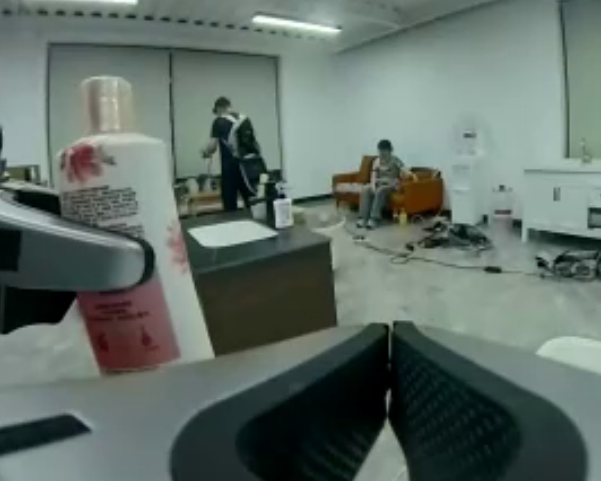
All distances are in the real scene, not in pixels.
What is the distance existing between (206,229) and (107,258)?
1.447 meters

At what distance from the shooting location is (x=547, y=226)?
2644 millimetres

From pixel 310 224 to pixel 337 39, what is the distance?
397.7 cm

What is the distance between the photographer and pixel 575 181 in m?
2.305

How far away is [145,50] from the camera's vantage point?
4.532 metres

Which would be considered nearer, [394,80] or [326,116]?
[394,80]

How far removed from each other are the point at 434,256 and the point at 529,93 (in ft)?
6.838

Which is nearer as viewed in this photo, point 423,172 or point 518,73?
point 518,73

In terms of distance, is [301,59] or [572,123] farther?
[301,59]

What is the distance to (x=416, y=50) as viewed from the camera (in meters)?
3.974

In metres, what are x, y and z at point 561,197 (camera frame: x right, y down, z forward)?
(2.297, -0.291, 2.455)

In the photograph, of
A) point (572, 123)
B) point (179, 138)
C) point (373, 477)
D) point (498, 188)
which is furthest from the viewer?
point (179, 138)

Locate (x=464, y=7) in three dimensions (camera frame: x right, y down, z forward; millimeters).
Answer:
(1783, -2661, 2998)

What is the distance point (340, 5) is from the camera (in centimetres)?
347.9

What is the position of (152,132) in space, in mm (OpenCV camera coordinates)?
(-2222, -1483, 4897)

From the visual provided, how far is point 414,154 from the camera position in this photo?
4.476 meters

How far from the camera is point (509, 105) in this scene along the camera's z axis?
3.083 metres

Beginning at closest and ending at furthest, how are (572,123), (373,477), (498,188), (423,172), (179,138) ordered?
(373,477)
(572,123)
(498,188)
(423,172)
(179,138)

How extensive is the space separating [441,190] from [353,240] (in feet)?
4.962

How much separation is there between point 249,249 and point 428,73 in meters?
3.931

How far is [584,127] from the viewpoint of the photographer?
2475mm

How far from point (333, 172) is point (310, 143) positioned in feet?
2.163

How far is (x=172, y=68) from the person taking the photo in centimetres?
473.9
